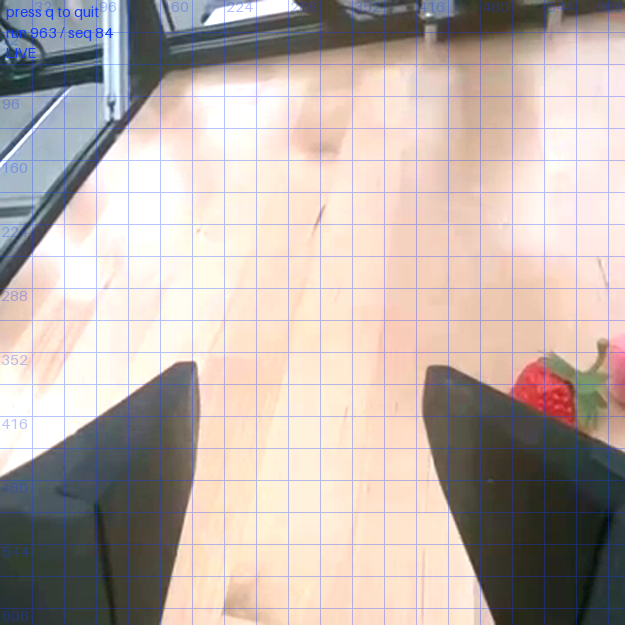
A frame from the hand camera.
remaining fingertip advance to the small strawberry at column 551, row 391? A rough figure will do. 112 millimeters.
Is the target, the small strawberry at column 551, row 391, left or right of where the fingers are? Right.
